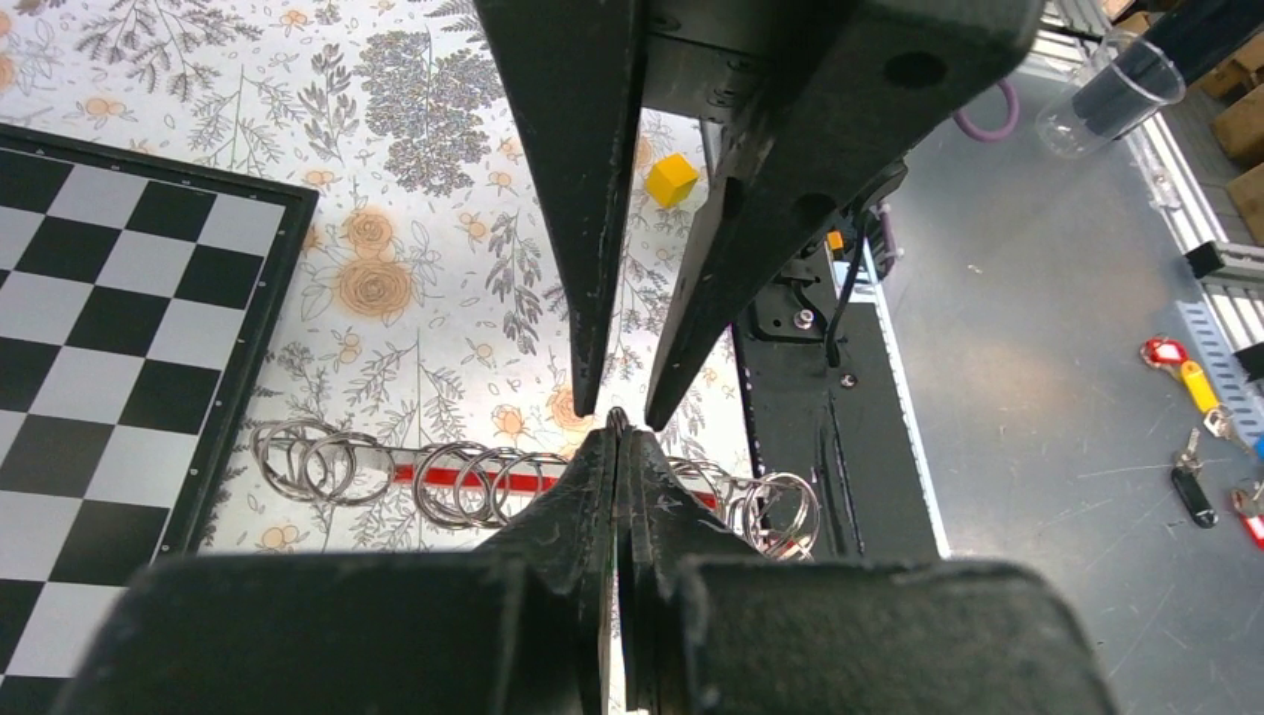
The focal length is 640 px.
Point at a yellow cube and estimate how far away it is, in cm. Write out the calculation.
Location: (671, 179)
Endpoints: (649, 195), (691, 164)
Span in the image = √((691 − 649)² + (195 − 164)²) = 52 px
Real span ≈ 3.8 cm
Distance = focal length × real span / span in the image = 640 × 3.8 / 52 = 46.8 cm
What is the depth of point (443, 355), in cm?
38.4
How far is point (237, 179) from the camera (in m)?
0.371
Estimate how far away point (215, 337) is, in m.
0.332
